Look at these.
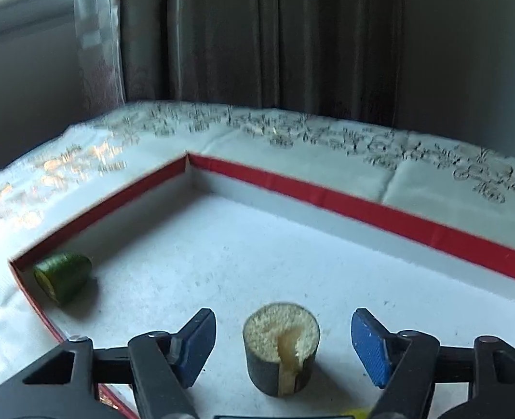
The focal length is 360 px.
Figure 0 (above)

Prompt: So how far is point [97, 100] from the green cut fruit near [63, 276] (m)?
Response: 0.583 m

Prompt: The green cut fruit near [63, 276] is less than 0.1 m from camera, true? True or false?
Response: false

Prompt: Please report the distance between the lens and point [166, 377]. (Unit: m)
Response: 0.072 m

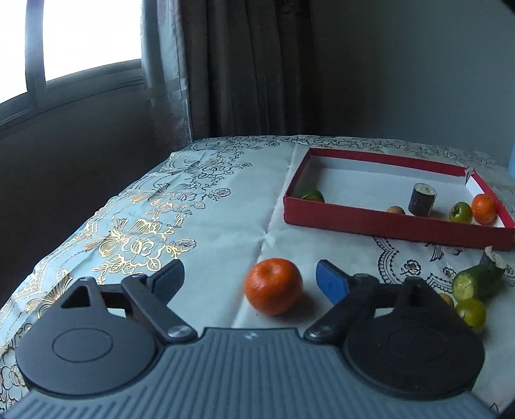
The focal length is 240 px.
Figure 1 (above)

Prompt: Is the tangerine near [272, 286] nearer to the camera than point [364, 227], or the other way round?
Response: the tangerine near [272, 286]

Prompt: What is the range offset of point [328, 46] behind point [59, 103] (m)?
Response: 0.530 m

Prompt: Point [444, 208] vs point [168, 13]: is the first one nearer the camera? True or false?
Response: true

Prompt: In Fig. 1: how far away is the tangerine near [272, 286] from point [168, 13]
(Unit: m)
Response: 0.756 m

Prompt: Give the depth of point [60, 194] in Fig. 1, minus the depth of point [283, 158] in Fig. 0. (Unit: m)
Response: 0.192 m

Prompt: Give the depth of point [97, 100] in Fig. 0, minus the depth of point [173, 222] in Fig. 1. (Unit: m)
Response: 0.378 m

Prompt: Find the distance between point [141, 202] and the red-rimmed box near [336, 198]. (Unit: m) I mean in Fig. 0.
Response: 0.156 m

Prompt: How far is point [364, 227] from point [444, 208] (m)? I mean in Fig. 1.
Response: 0.161 m

